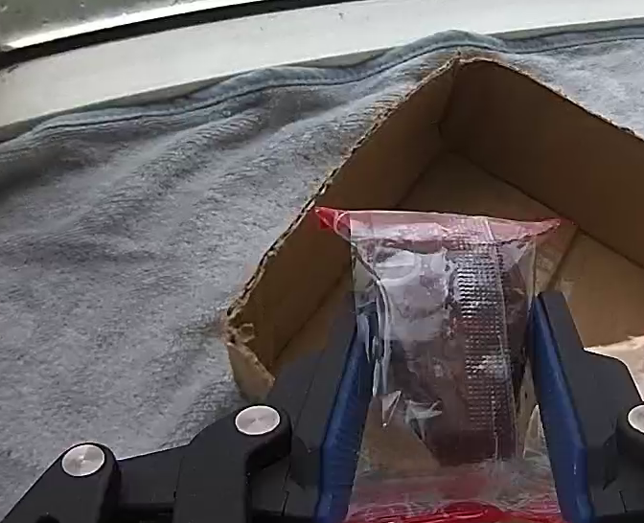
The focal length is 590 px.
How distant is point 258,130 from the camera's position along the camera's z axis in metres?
0.285

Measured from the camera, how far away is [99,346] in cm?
22.9

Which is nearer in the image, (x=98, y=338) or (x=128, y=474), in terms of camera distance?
(x=128, y=474)

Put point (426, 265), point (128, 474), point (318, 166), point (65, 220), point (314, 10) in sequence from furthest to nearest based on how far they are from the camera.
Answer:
point (314, 10) > point (318, 166) > point (65, 220) > point (426, 265) > point (128, 474)

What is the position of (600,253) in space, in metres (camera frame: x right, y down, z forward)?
(0.133, -0.001, 0.262)

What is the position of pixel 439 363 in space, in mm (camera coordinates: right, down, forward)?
(21, 19, 105)

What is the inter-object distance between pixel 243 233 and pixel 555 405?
0.192 metres

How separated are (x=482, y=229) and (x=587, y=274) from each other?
0.168 metres

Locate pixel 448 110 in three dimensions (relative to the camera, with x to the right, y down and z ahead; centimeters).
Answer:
(5.8, -7.0, 26.1)

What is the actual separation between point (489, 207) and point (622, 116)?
127 mm

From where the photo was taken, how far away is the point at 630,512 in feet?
0.205

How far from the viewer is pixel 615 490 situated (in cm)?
6.6

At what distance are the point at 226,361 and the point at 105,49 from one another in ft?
0.564

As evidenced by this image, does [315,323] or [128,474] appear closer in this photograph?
[128,474]

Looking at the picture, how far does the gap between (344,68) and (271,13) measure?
0.169 feet

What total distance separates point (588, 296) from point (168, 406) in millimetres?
188

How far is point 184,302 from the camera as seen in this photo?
0.242 m

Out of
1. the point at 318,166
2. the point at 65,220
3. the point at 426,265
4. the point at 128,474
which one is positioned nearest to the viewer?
the point at 128,474

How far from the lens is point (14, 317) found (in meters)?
0.231

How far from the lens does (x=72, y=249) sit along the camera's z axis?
9.70 inches

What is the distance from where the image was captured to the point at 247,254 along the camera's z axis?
0.254 meters

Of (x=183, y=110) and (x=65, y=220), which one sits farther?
(x=183, y=110)

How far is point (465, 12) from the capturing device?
0.324 meters
